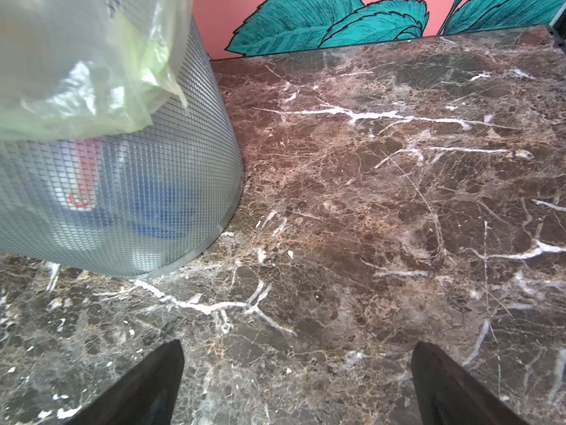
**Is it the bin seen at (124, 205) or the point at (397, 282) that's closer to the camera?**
The bin seen at (124, 205).

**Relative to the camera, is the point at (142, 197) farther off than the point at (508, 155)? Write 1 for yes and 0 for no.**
0

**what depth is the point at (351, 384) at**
18.6 cm.

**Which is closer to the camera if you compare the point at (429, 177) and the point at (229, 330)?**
The point at (229, 330).

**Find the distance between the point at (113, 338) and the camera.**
23.5 cm.

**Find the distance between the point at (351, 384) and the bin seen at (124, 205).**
21.4 cm.

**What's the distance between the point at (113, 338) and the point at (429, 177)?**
35.9 cm.

